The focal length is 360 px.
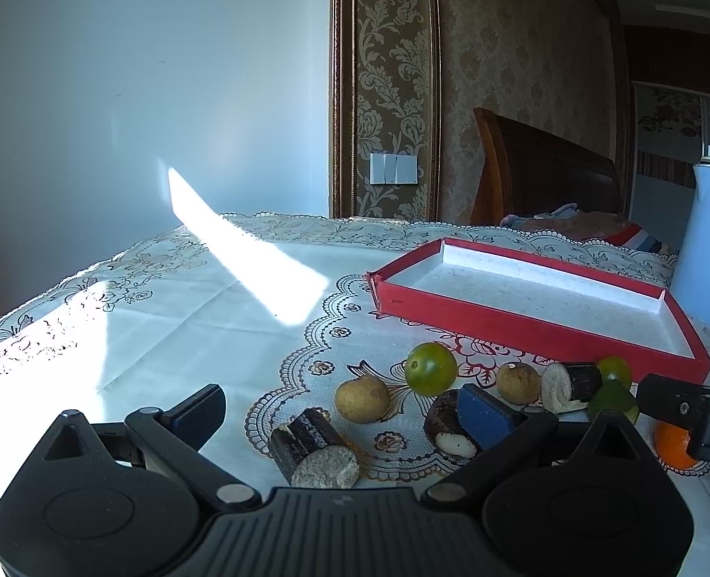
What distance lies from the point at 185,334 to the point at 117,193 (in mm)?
652

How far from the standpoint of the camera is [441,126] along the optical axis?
1.067 meters

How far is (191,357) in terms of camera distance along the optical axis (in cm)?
24.6

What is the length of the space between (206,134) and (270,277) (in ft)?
1.902

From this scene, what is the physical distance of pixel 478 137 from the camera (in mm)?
1230

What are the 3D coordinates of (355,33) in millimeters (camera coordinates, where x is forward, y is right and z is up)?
(797, 8, 690)

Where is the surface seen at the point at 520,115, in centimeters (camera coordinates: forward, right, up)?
(135.0, 74.0, 77.2)

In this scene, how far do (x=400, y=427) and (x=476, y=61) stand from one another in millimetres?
1401

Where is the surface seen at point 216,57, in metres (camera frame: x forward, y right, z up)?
(0.708, -0.332, 0.574)

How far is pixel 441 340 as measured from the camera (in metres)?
0.284

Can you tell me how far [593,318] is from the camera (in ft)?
1.035

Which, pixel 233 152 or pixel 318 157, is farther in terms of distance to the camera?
pixel 318 157

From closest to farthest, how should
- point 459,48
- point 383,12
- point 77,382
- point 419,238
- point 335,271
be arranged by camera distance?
point 77,382
point 335,271
point 419,238
point 383,12
point 459,48

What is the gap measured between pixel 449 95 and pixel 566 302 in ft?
3.354

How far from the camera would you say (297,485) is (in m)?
0.134

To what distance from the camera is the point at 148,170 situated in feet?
2.376

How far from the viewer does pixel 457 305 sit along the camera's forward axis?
11.08 inches

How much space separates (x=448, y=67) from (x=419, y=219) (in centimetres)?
57.0

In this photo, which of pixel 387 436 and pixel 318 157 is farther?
pixel 318 157

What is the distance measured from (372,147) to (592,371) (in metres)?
0.887

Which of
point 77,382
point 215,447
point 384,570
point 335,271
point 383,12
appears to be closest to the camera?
point 384,570

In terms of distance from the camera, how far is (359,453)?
174mm

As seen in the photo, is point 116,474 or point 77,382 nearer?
point 116,474
